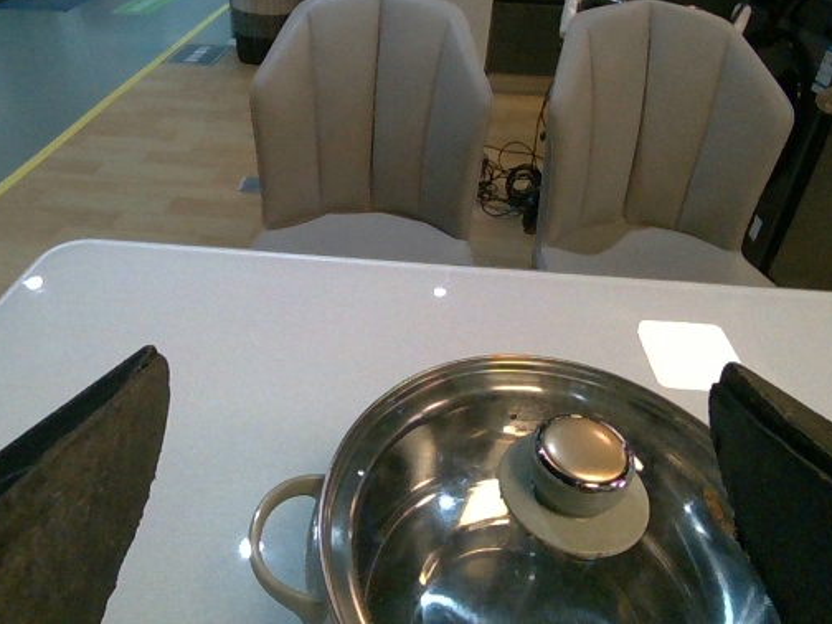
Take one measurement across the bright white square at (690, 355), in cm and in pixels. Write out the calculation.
True size ≈ 9.4 cm
Edges: (646, 354), (739, 358)
Size in the image = √((739 - 646)² + (358 - 354)²) = 93 px
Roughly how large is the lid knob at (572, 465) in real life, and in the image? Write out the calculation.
True size ≈ 4.6 cm
Edges: (532, 463), (634, 469)
Size in the image = √((634 - 532)² + (469 - 463)²) = 102 px
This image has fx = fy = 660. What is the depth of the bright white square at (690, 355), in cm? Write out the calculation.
Depth = focal length · true size / size in the image = 660 · 9.4 / 93 = 66.7 cm
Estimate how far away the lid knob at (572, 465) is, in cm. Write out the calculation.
Depth = focal length · true size / size in the image = 660 · 4.6 / 102 = 29.8 cm
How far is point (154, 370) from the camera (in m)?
0.094
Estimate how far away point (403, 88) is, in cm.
137.3
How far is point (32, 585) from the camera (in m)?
0.068
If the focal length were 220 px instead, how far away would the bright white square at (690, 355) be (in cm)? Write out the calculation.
Depth = focal length · true size / size in the image = 220 · 9.4 / 93 = 22.2 cm
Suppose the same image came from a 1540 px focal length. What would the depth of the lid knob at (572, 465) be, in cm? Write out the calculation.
Depth = focal length · true size / size in the image = 1540 · 4.6 / 102 = 69.5 cm
